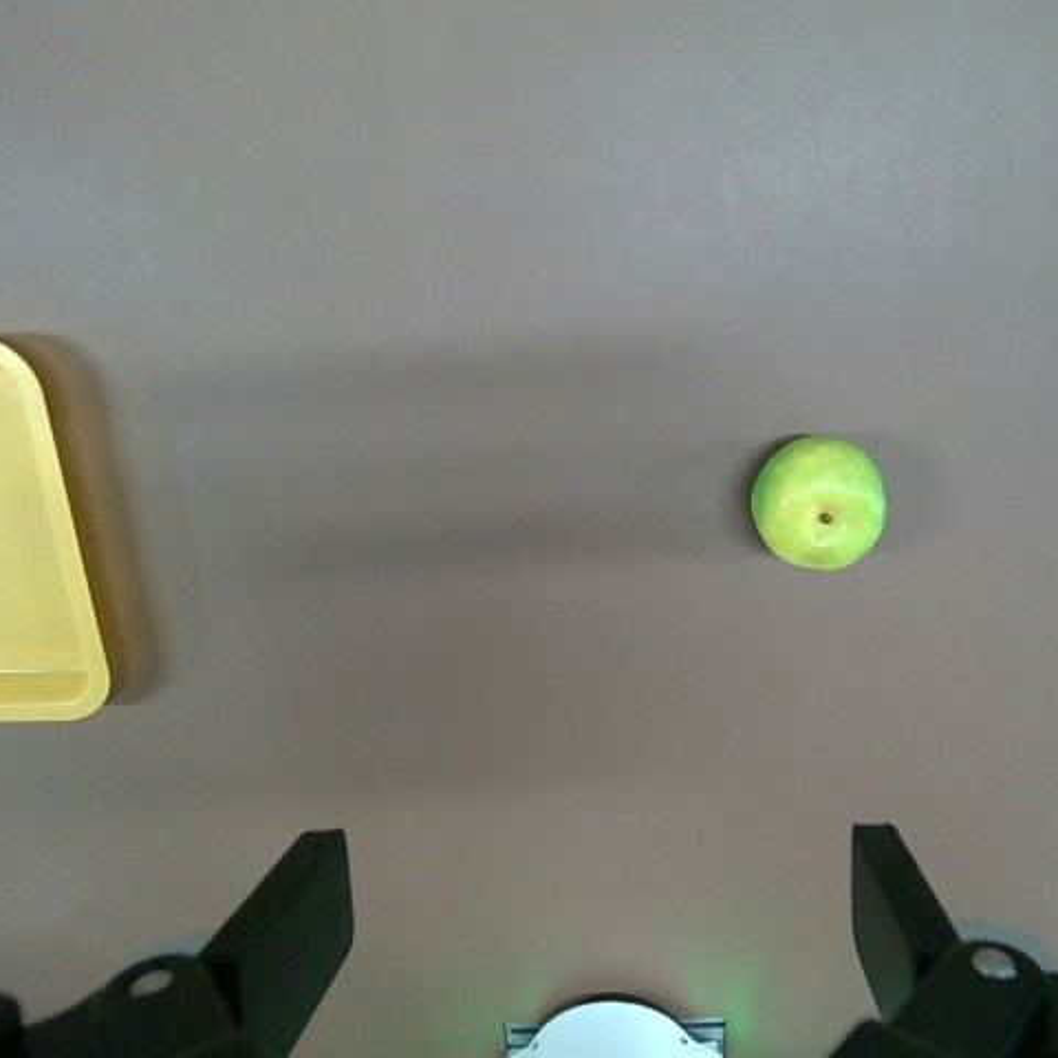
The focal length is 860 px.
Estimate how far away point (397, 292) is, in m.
0.528
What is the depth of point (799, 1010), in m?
0.711
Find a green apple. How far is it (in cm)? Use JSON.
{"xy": [816, 497], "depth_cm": 50.2}
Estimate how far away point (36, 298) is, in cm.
52.9
